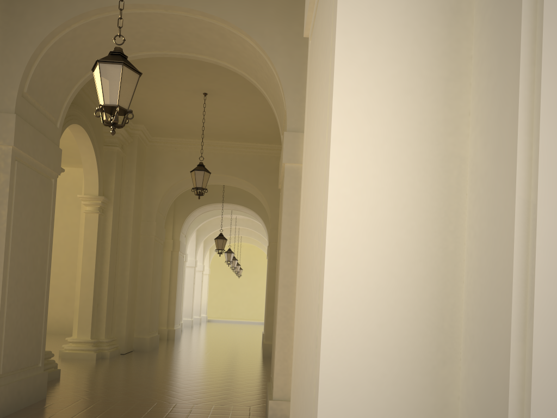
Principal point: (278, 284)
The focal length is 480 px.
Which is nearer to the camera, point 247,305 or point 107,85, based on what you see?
point 107,85

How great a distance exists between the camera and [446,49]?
1.90 m

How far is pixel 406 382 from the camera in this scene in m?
1.84

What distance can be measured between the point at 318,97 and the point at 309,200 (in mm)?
531

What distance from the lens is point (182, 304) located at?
24.4m

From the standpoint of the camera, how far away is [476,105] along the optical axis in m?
1.84

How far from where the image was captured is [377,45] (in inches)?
74.2

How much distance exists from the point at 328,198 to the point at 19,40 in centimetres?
645

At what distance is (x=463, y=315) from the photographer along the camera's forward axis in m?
1.85

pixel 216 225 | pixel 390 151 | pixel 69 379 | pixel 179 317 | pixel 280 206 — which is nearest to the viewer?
pixel 390 151

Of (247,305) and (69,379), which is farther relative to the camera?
(247,305)

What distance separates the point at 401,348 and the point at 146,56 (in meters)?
7.57

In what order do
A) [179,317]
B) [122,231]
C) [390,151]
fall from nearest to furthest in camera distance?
[390,151]
[122,231]
[179,317]

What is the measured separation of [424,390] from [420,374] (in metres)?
0.07

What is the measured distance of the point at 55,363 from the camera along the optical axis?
30.8 feet

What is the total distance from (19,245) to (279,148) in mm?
9760

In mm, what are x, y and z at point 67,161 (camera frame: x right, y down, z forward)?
(-8090, -4743, 18282)

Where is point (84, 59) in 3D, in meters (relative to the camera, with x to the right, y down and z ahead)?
(-2.95, -3.42, 7.23)

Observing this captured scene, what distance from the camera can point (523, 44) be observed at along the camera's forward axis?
5.03ft

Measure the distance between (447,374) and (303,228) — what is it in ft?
4.43

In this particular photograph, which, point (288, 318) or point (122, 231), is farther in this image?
point (122, 231)

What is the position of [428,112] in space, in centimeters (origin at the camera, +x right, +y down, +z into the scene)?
(59, -68, 188)

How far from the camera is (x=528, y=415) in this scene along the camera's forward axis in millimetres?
1466
